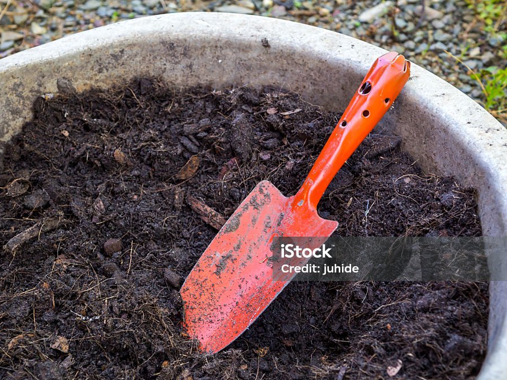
Q1. How much jaw opening does the garden trowel require?
Options: 0.06 m | 0.03 m
A1. 0.06 m

Q2. What is the true length of the twig in soil @ column 33, row 232, not its size in pixels?
Options: 0.05 m | 0.11 m
A2. 0.05 m

Q3. How long is the garden trowel physically?
Options: 0.08 m | 0.26 m | 0.15 m
A3. 0.26 m

